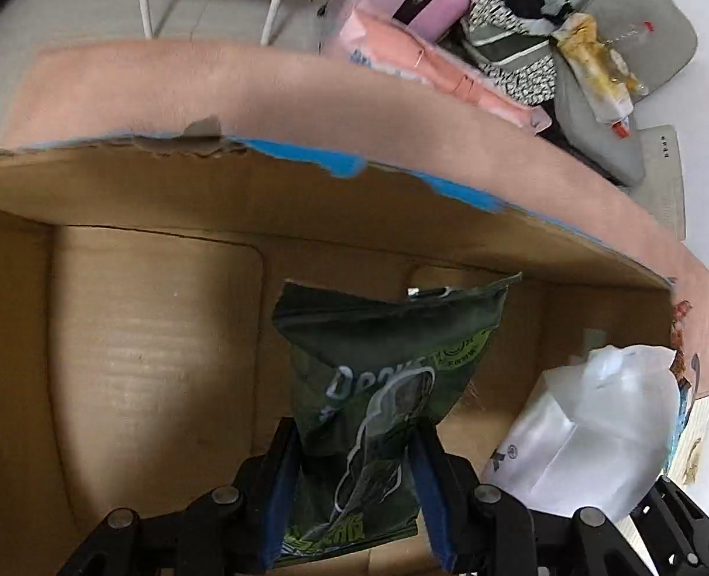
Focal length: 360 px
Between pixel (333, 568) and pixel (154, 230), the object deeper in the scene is pixel (333, 568).
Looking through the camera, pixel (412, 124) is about 21.5 centimeters away.
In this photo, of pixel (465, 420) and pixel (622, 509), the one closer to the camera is pixel (622, 509).
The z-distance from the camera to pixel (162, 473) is 16.3 centimeters.
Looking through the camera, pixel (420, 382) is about 9.5 centimeters away.
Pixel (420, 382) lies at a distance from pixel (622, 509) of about 11.5 centimeters.
